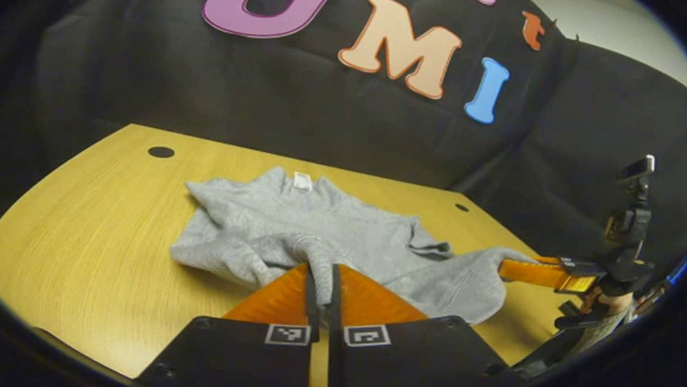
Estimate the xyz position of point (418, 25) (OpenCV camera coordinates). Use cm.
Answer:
(22.1, -52.4, 57.4)

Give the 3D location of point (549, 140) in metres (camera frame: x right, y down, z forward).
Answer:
(0.798, -0.206, 0.763)

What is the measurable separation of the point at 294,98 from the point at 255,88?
0.110m

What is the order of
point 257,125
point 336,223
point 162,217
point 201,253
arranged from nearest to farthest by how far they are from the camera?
1. point 201,253
2. point 162,217
3. point 336,223
4. point 257,125

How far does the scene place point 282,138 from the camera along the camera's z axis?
2.284 feet

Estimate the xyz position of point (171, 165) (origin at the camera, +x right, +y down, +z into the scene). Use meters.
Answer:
(-0.340, -0.057, 0.438)

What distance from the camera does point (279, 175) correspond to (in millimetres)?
533

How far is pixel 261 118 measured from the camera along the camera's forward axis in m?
0.655

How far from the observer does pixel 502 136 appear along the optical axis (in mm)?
805

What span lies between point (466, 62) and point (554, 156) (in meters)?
0.558

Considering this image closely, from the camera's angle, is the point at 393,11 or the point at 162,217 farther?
the point at 393,11

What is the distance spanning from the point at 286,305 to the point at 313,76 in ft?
2.141

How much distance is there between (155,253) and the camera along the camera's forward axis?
0.245m

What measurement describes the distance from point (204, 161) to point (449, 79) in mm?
712

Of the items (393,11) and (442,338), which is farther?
(393,11)

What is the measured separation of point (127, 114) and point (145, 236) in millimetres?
502

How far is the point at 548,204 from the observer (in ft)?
2.806

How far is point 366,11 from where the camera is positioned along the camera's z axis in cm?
53.0

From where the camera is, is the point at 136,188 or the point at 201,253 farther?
the point at 136,188

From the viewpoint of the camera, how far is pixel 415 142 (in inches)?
29.99

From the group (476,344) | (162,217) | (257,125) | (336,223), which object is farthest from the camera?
(257,125)

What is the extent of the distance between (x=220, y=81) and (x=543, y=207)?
124.7cm

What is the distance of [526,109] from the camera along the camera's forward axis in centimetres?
74.8
